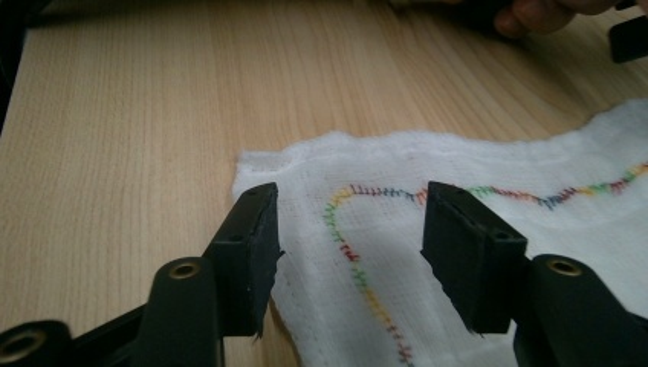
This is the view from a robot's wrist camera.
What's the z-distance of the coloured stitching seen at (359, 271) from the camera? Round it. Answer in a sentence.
Measured from the camera, the coloured stitching seen at (359, 271) is 12 centimeters away.

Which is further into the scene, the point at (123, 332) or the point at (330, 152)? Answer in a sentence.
Between the point at (123, 332) and the point at (330, 152), the object deeper in the scene is the point at (330, 152).

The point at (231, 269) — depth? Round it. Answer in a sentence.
Looking through the camera, the point at (231, 269) is about 7 centimeters away.

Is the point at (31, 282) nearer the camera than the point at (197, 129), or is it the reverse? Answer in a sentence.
Between the point at (31, 282) and the point at (197, 129), the one that comes first in depth is the point at (31, 282).

